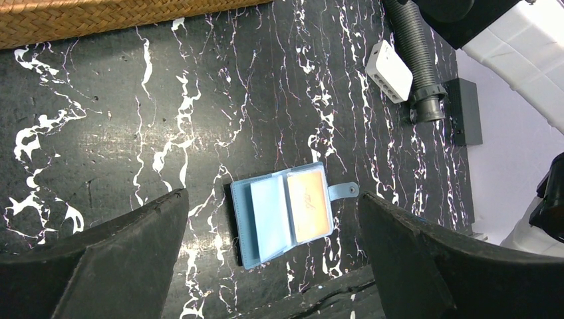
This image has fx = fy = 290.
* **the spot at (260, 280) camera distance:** 355 mm
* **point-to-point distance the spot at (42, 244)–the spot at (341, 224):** 362 mm
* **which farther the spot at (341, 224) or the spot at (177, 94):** the spot at (341, 224)
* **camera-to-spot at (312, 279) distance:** 403 mm
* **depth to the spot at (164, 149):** 302 mm
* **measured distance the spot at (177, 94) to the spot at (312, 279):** 301 mm
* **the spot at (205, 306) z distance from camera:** 313 mm
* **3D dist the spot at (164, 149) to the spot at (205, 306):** 175 mm
